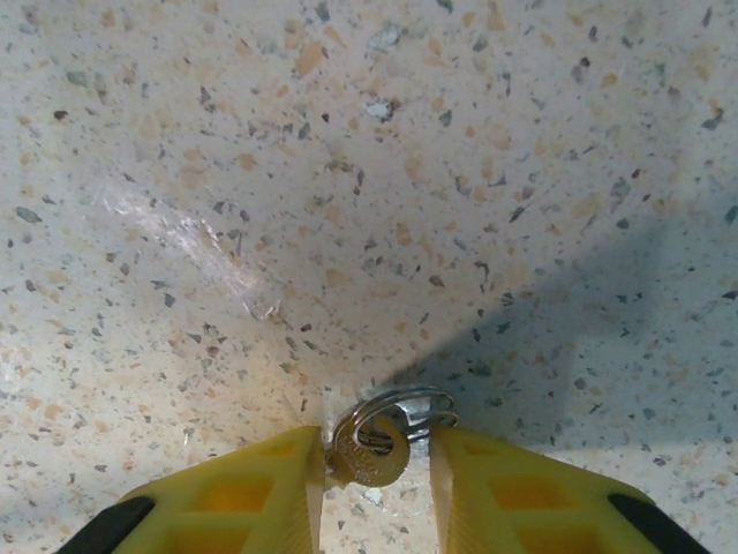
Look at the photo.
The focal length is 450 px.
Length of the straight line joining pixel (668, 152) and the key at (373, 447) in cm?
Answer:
About 7.7 centimetres.
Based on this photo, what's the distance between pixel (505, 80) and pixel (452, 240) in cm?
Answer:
My estimate is 2.8 centimetres.
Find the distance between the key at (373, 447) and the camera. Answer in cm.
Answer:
That's 9.3 centimetres.
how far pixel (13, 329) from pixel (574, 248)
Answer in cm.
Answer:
Approximately 11.1 centimetres.
